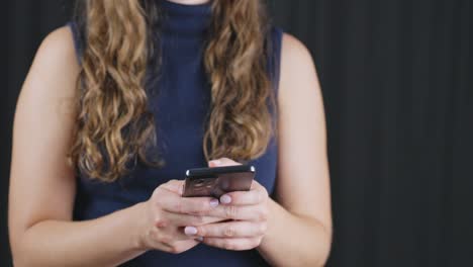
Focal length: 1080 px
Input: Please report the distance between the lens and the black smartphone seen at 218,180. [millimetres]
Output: approximately 1169 mm
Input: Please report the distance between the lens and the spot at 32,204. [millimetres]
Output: approximately 1384 mm
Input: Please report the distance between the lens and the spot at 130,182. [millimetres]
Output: approximately 1410 mm
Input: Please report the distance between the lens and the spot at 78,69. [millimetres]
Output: approximately 1428 mm
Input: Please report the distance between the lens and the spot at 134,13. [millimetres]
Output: approximately 1441 mm
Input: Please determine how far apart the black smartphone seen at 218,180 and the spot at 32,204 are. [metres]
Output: approximately 0.326 m
